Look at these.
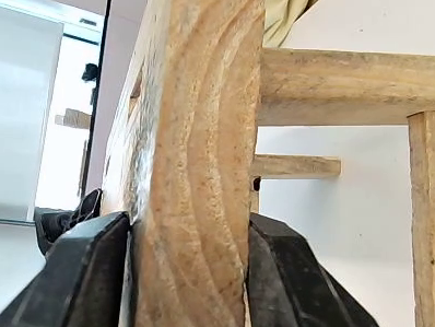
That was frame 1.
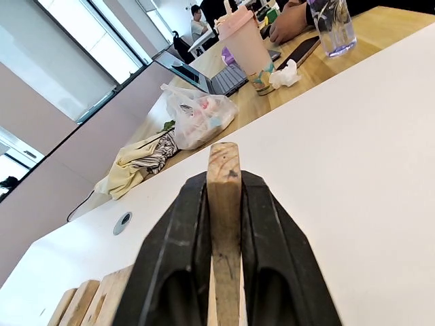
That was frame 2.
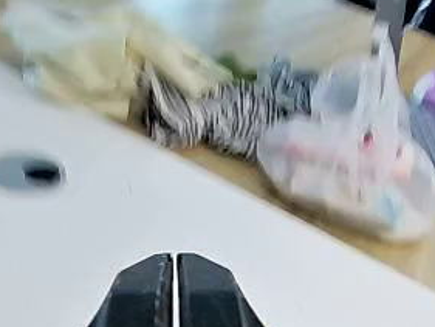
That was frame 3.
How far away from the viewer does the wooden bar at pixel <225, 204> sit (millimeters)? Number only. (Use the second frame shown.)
76

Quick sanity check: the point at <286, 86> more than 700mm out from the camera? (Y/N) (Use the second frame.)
N

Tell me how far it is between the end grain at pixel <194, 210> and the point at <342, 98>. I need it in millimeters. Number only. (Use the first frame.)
64

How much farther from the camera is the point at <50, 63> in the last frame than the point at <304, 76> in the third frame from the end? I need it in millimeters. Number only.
347

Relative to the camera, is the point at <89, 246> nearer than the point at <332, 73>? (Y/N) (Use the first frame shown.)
Y

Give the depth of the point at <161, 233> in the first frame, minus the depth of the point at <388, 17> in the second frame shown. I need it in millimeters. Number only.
-327

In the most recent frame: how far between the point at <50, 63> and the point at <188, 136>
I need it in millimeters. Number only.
149

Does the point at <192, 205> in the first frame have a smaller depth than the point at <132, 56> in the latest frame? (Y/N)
Y

